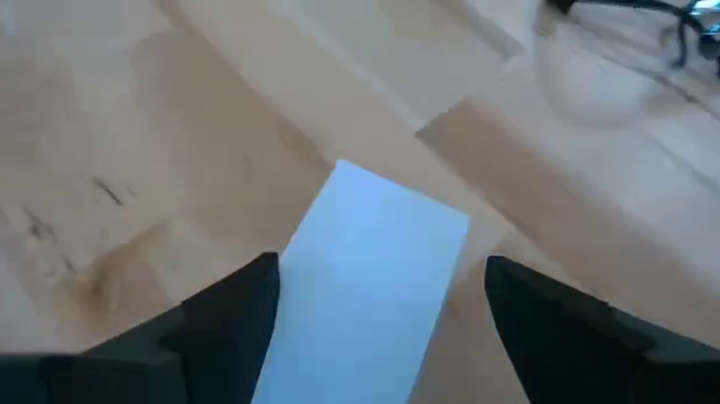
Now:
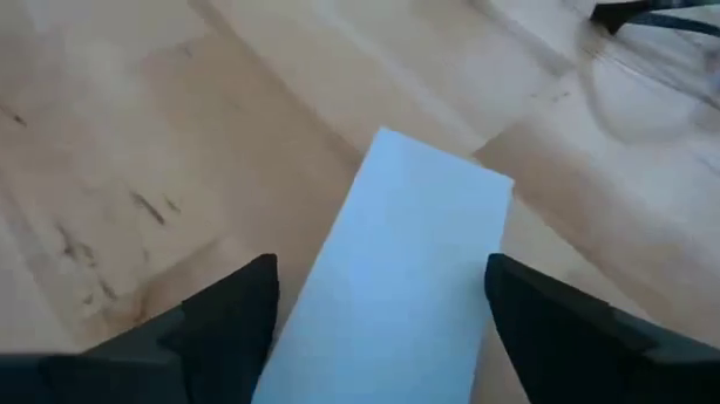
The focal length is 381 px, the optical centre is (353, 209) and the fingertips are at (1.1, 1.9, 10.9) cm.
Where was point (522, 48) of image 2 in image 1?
[476, 35]
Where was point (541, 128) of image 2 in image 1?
[486, 108]
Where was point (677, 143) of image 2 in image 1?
[628, 123]
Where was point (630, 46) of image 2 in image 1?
[583, 25]
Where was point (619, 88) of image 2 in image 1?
[570, 68]
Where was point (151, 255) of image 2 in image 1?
[108, 233]
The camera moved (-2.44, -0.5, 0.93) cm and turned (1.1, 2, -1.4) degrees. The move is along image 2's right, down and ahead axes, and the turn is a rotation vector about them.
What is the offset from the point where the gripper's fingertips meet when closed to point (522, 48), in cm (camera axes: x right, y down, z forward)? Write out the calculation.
Match in image 1: (476, 35)
Lens distortion: small
Corrected for the turn = (476, 35) rotated by (-1.1, -2, 1.4) degrees = (465, 48)
Parallax in x = 465 − 522 = -57 px
Pixels from centre = 465 − 353 = 112 px
Depth = (focal length × move right − pixels from centre × move ahead) ÷ parallax = (381 × (-2.44) − 112 × 0.93) ÷ (-57) = (-929.64 − 104.16) ÷ (-57) = -1033.8 ÷ (-57) = 18.1 cm
Right of the camera = (x − centre x) × depth ÷ focal length = (522 − 353) × 18.1 ÷ 381 = 8.0 cm
Down from the camera = (y − centre y) × depth ÷ focal length = (48 − 209) × 18.1 ÷ 381 = -7.6 cm
Offset = (right, down, depth) − fingertips = (8.0, -7.6, 18.1) − (1.1, 1.9, 10.9) = (6.9, -9.5, 7.2) cm
Would closing now pinch that exact spot? no
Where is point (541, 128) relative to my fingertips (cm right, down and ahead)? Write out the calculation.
Match in image 1: (486, 108)
Lens distortion: small
Corrected for the turn = (486, 108) rotated by (-1.1, -2, 1.4) degrees = (473, 120)
Parallax in x = 473 − 541 = -68 px
Pixels from centre = 473 − 353 = 120 px
Depth = (focal length × move right − pixels from centre × move ahead) ÷ parallax = (381 × (-2.44) − 120 × 0.93) ÷ (-68) = (-929.64 − 111.6) ÷ (-68) = -1041.24 ÷ (-68) = 15.3 cm
Right of the camera = (x − centre x) × depth ÷ focal length = (541 − 353) × 15.3 ÷ 381 = 7.5 cm
Down from the camera = (y − centre y) × depth ÷ focal length = (128 − 209) × 15.3 ÷ 381 = -3.3 cm
Offset = (right, down, depth) − fingertips = (7.5, -3.3, 15.3) − (1.1, 1.9, 10.9) = (6.4, -5.2, 4.4) cm
Would closing now pinch that exact spot? no
